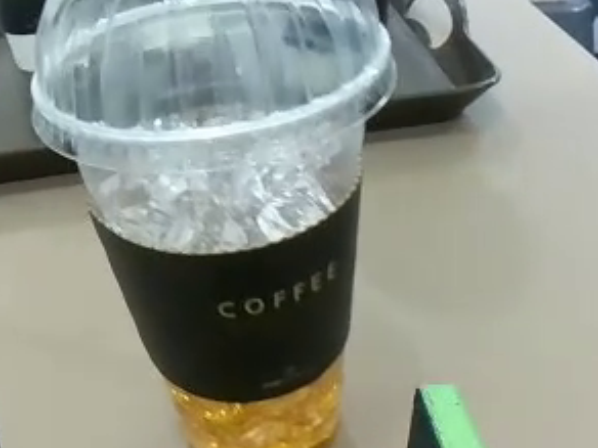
Between the surface at (414, 338) and the surface at (426, 105), the lens is nearest to the surface at (414, 338).
By my estimate, the surface at (91, 399) is 28.2 centimeters from the camera.
The depth of the surface at (484, 314) is 30.7 centimeters.
The depth of the surface at (181, 170) is 15.3 centimeters.
The segment joining the surface at (426, 105) and the surface at (91, 399) has a length of 24.9 centimeters.
Comparing the surface at (261, 68) with the surface at (539, 438), the nearer to the camera is the surface at (261, 68).
The surface at (484, 314) and the surface at (414, 338) sit about 3.4 centimeters from each other.
Measured point to point, the surface at (261, 68) and the surface at (181, 170) are 2.7 centimeters apart.
